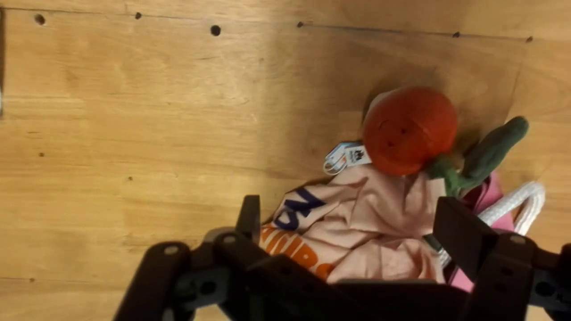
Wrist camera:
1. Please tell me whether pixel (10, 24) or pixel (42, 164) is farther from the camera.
Pixel (42, 164)
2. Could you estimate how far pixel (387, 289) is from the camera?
Around 9.3 centimeters
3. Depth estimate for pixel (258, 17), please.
Around 29.9 centimeters
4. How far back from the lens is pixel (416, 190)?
Around 29.1 centimeters
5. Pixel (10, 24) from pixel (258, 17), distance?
Around 23.0 centimeters
